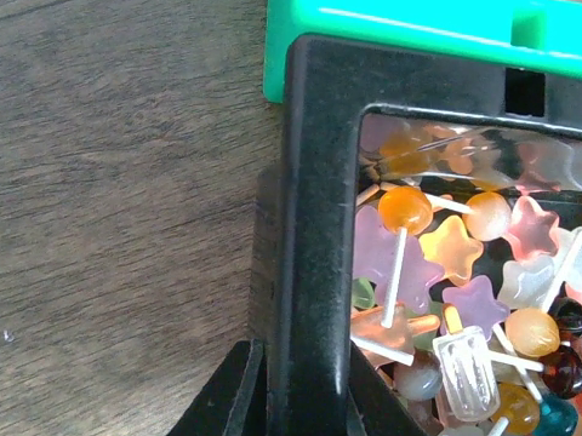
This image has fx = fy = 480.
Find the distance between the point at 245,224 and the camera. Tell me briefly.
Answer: The depth is 13.8 cm.
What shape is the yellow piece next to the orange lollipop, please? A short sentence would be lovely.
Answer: The yellow piece is shaped like a star.
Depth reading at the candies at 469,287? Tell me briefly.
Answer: 14.2 cm, roughly.
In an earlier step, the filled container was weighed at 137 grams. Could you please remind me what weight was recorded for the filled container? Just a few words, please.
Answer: 137 grams
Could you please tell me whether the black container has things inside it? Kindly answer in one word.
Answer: Yes
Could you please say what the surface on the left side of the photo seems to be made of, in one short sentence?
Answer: It seems to be made of wood, or something with a wood-grain finish.
